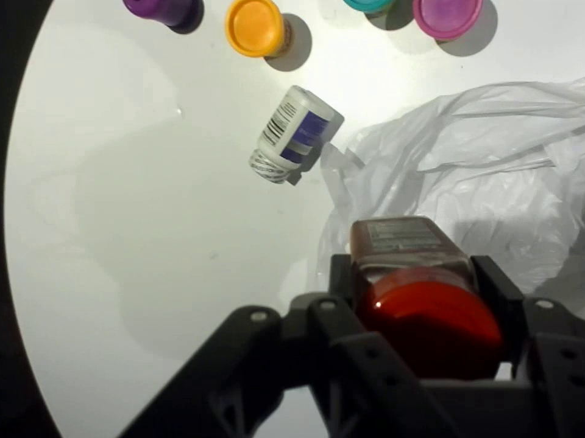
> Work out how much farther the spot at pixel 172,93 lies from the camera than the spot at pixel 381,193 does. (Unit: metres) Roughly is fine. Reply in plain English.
About 0.07 metres.
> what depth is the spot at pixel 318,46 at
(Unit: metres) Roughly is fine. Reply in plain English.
Depth: 0.42 metres.
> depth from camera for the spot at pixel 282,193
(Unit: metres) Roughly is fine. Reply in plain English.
0.46 metres, roughly.
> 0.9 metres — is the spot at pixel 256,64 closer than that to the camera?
Yes.
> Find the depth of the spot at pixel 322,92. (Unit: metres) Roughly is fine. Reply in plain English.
Somewhere near 0.43 metres.
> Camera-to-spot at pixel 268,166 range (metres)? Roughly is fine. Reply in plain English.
The spot at pixel 268,166 sits about 0.41 metres away.
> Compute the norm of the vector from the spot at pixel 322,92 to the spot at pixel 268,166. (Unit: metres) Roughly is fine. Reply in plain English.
Roughly 0.09 metres.
